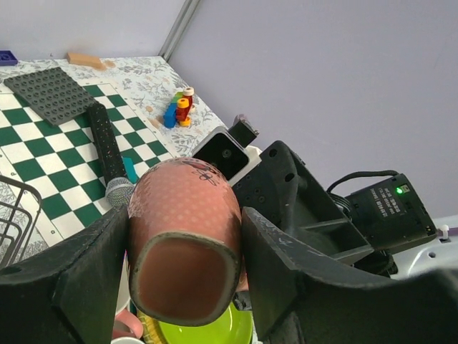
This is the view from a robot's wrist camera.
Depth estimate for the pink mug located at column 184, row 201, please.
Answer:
14.0cm, roughly.
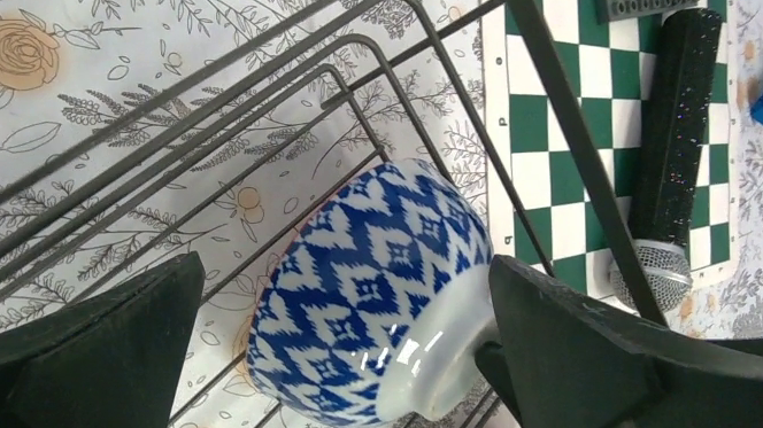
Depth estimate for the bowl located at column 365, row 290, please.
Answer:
15.8cm, roughly.
